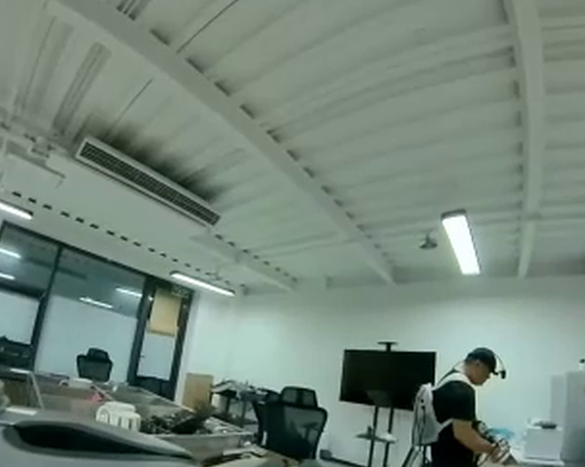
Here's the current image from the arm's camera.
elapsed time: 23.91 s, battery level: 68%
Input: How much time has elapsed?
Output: The elapsed time is 23.91 seconds.
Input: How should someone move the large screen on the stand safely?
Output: Slowly, holding the stand steady.
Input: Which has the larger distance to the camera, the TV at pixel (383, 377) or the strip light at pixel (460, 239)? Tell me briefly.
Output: Farther: the TV
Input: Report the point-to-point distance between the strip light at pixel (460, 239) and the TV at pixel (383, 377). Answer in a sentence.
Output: It's about 6.5 ft.
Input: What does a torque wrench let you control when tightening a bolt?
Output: How much torque is applied.
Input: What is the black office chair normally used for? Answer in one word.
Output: Sitting
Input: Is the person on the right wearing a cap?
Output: Yes, a dark cap.
